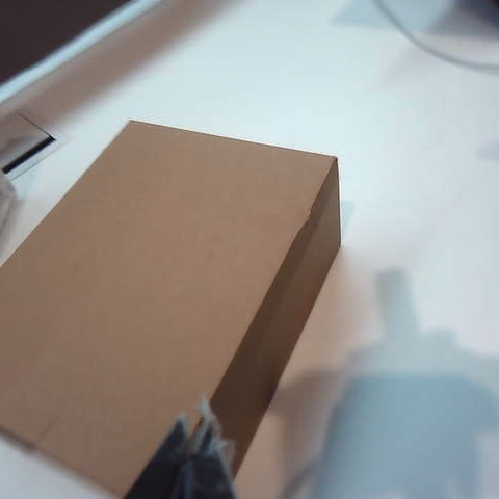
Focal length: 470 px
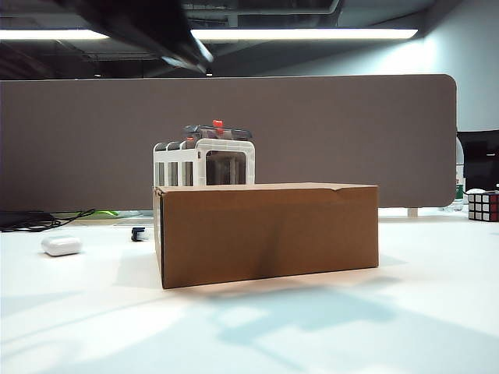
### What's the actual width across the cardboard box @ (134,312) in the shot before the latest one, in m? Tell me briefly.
The cardboard box @ (134,312) in the shot before the latest one measures 0.186 m across.

